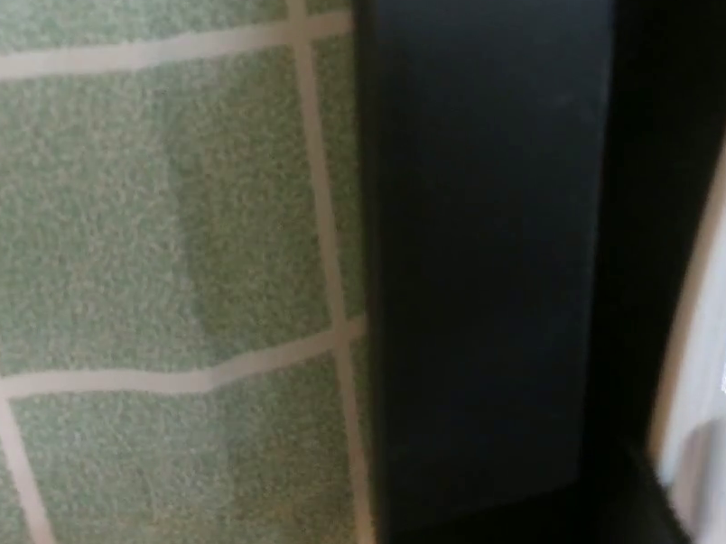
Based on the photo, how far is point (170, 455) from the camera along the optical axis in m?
0.111

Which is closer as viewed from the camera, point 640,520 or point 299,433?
point 640,520

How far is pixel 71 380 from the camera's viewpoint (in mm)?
103

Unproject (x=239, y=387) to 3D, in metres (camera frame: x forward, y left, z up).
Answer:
(0.110, 0.017, -0.016)

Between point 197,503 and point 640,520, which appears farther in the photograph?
point 197,503

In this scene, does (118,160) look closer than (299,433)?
Yes

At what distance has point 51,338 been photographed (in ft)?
0.330

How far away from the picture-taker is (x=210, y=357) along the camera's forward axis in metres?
0.107

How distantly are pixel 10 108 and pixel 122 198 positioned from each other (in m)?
0.015

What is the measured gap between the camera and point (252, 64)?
9.5cm

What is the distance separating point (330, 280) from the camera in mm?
108

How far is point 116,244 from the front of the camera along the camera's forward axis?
0.098 meters

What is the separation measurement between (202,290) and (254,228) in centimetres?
1.0

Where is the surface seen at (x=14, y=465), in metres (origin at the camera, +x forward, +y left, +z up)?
(0.105, 0.045, -0.025)

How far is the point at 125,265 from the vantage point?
0.327 feet

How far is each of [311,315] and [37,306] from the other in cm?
3.4

